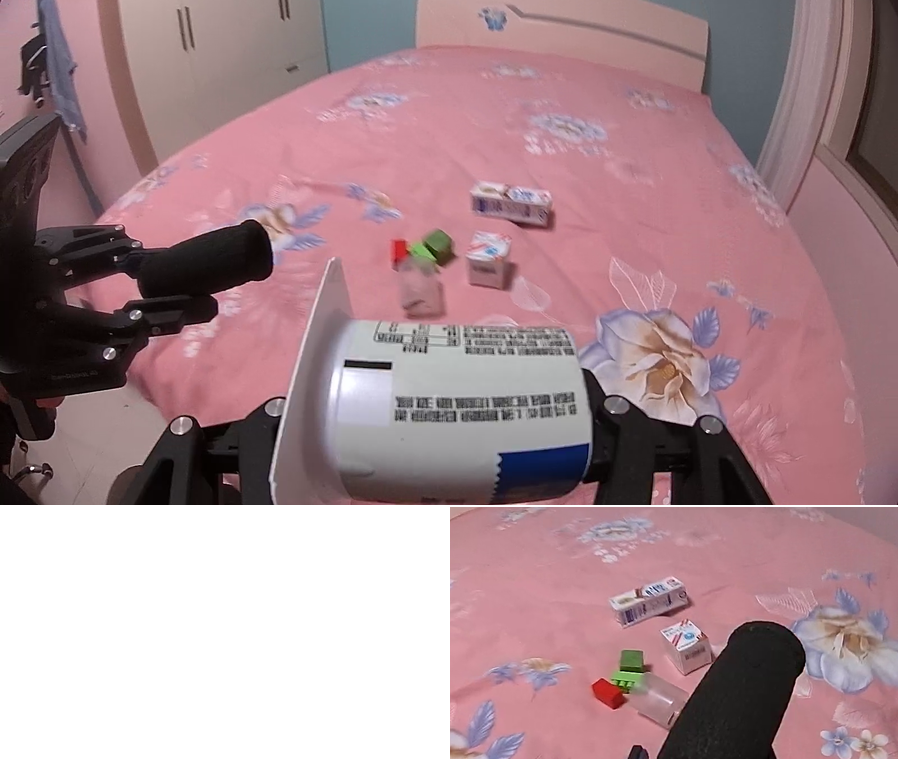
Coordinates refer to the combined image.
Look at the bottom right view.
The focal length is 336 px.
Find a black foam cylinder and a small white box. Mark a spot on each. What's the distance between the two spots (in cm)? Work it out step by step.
Black foam cylinder: pixel (728, 729), depth ≈ 9.8 cm
Small white box: pixel (687, 646), depth ≈ 42.1 cm
Offset in the image plane ≈ 5.8 cm
Depth offset = 42.1 - 9.8 = 32.3 cm
Total distance = √(offset in the image plane² + depth offset²) = √(5.8² + 32.3²) = 32.8 cm
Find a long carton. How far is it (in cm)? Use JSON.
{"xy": [650, 600], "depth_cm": 51.8}
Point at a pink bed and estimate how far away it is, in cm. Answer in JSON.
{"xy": [537, 614], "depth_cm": 56.1}
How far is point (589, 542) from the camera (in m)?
0.815
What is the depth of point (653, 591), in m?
0.537
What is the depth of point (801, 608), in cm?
54.1
